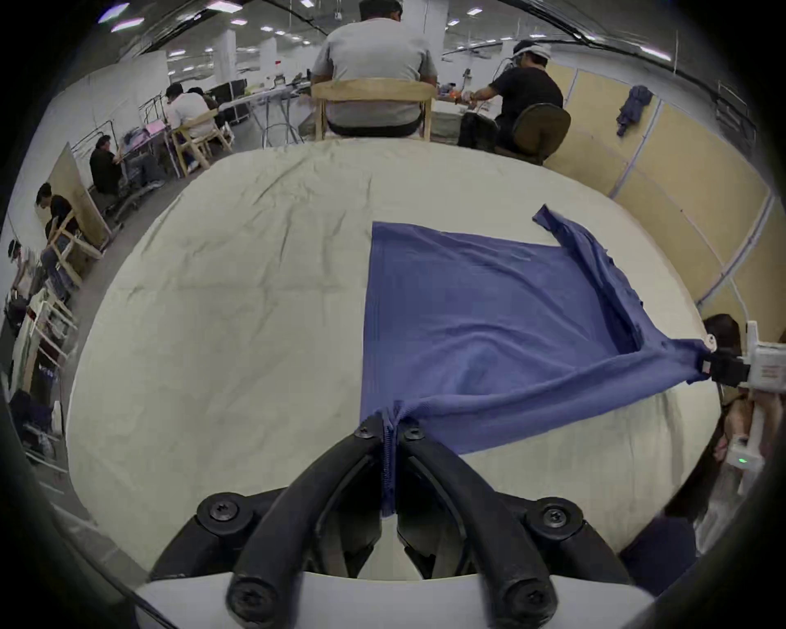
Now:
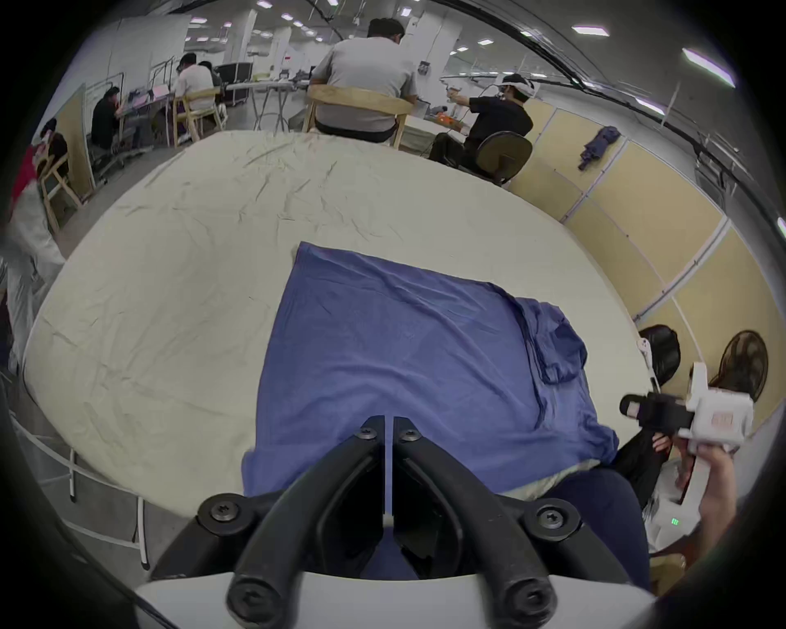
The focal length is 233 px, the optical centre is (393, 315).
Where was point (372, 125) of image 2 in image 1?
[396, 117]
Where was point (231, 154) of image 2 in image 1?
[237, 185]
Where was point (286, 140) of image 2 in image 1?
[302, 153]
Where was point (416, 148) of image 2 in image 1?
[442, 134]
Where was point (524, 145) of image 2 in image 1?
[563, 117]
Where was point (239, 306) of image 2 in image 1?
[303, 459]
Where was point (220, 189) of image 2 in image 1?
[229, 245]
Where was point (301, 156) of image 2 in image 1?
[326, 173]
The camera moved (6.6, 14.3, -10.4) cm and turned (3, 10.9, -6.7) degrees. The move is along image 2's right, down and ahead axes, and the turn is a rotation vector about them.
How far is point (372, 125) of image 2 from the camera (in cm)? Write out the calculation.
In image 1: (396, 117)
Lens distortion: too large to triangulate
Depth ≈ 87.2 cm
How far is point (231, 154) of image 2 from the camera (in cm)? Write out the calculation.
In image 1: (237, 185)
Lens distortion: too large to triangulate
Depth ≈ 49.0 cm
